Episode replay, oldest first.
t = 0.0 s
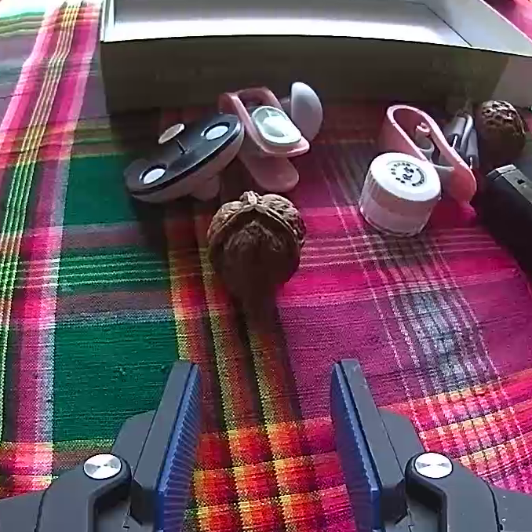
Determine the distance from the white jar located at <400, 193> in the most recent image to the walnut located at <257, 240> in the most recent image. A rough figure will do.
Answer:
approx 6 cm
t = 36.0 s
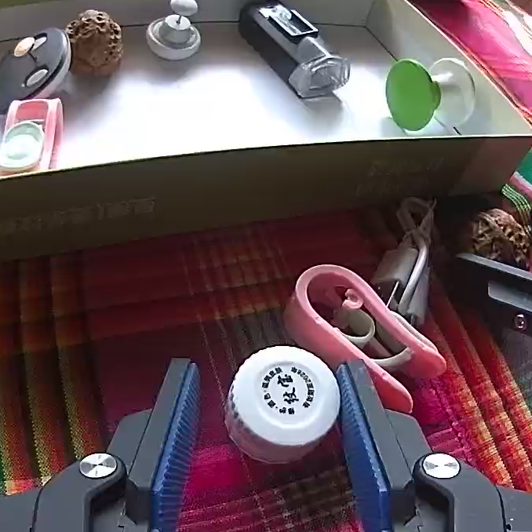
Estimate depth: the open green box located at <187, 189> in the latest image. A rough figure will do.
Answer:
14 cm, roughly.
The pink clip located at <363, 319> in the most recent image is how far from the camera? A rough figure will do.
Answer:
That's 14 cm.
